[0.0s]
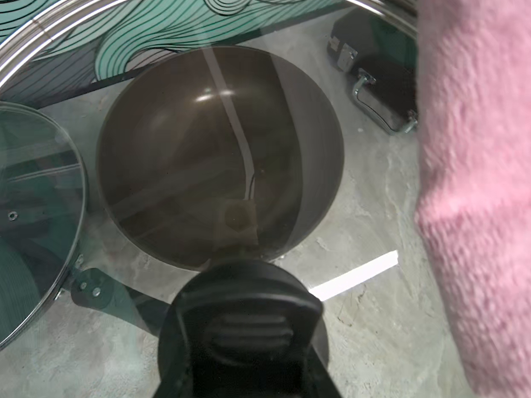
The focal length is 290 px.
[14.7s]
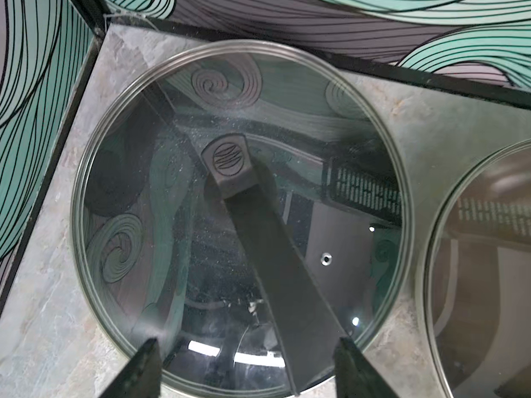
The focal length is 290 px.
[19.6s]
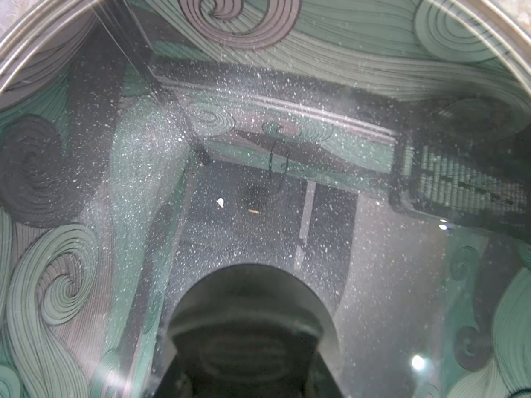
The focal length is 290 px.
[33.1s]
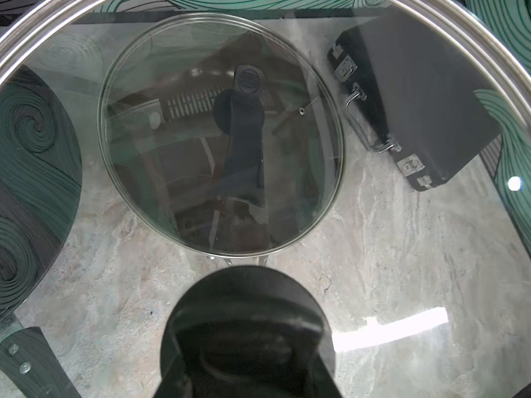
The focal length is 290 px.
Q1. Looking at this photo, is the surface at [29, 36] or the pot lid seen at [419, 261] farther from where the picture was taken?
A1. The pot lid seen at [419, 261] is further.

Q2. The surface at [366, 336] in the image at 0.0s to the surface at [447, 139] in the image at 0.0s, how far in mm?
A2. Close to 325 millimetres.

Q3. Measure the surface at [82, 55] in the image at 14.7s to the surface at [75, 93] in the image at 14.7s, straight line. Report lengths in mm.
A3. About 56 millimetres apart.

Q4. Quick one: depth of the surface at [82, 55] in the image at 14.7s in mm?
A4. About 409 millimetres.

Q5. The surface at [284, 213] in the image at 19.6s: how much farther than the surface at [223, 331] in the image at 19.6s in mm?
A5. Around 147 millimetres deeper.

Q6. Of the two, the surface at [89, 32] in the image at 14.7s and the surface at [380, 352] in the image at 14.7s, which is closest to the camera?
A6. It looks like the surface at [380, 352] in the image at 14.7s is nearer.

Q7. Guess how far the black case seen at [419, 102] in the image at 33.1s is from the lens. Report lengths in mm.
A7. I'd estimate 526 millimetres.

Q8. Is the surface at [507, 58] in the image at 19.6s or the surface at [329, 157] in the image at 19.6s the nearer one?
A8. the surface at [507, 58] in the image at 19.6s

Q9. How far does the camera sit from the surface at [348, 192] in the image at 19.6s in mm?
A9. That's 219 millimetres.

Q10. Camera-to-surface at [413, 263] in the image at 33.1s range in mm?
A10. 503 millimetres or so.

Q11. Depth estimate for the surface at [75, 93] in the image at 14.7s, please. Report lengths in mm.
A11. 414 millimetres from the camera.

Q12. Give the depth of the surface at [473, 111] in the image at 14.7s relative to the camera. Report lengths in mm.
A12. I'd estimate 392 millimetres.

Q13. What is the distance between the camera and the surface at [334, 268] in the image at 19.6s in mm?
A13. It's about 222 millimetres away.

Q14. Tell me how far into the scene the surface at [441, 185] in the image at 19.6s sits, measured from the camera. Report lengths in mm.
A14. It's roughly 214 millimetres from the lens.

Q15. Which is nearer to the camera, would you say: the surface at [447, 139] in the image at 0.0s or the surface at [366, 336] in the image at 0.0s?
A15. The surface at [447, 139] in the image at 0.0s, I think.

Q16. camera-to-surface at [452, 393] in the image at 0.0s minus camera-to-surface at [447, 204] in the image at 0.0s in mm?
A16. Estimated 249 millimetres.

